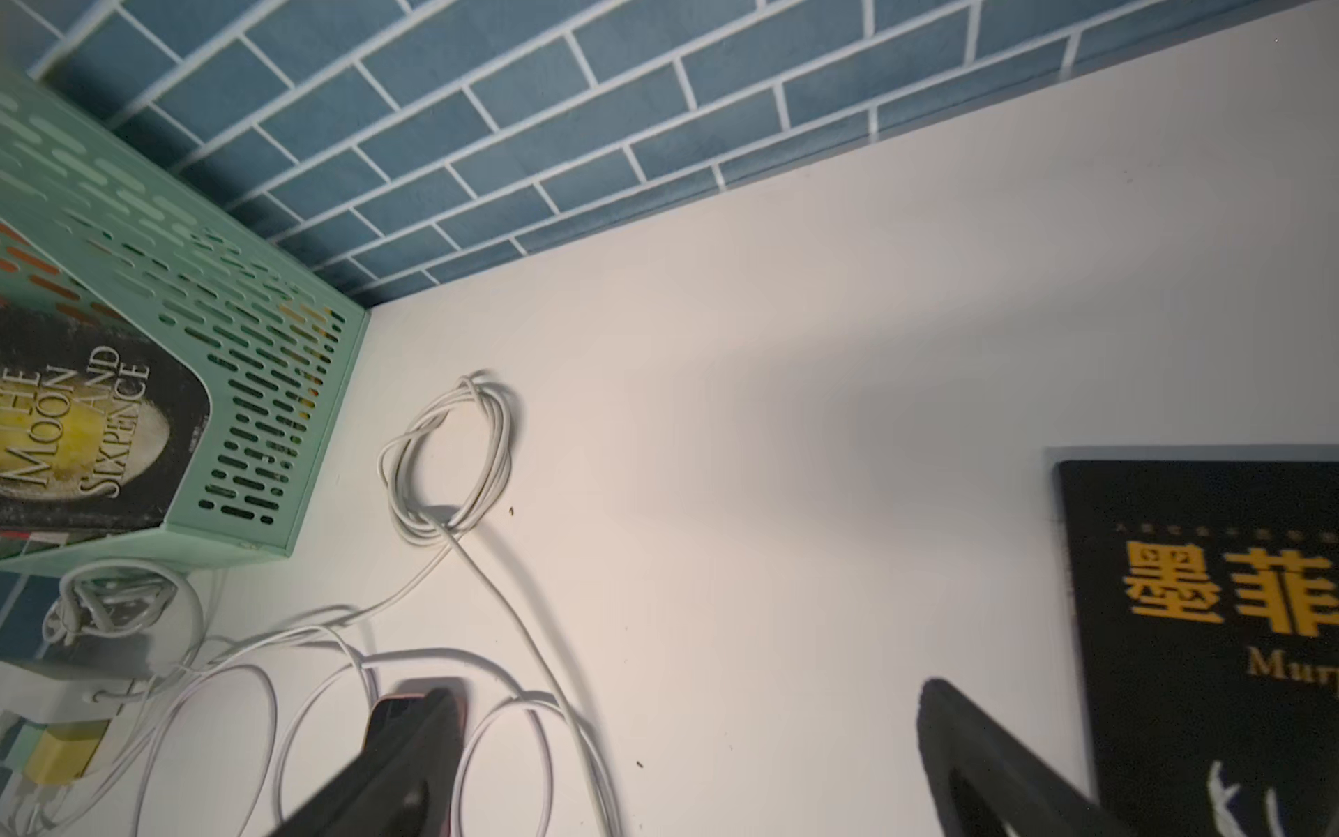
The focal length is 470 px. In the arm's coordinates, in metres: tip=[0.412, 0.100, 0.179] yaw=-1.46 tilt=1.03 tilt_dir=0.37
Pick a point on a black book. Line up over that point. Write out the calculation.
Black book: pixel (1195, 616)
Going straight down, the gripper lands at: (810, 711)
Gap right in the image ≈ 0.152 m
Gap up in the image ≈ 0.030 m
Image right, in the arm's axes = (cos(yaw), sin(yaw)) = (cos(-1.46), sin(-1.46)) = (0.111, -0.994)
Image up, in the arm's axes = (-sin(yaw), cos(yaw)) = (0.994, 0.111)
Move = gap right * image right + gap up * image up = 0.152 * (0.111, -0.994) + 0.030 * (0.994, 0.111) = (0.047, -0.148) m
New position = tip + move = (0.412, 0.100) + (0.047, -0.148) = (0.459, -0.048) m
Length of the move = sqrt(0.047^2 + (-0.148)^2) = 0.155 m
Lined up before moving (within 0.02 m)? 0.155 >= 0.02, so no
